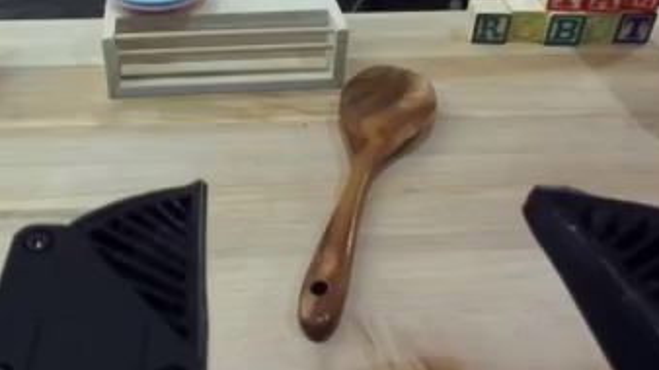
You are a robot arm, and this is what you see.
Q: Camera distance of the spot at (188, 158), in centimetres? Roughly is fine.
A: 48 centimetres
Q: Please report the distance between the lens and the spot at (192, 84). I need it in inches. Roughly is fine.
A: 21 inches
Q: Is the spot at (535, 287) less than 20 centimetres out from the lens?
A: nope
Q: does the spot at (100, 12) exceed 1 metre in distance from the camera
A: yep
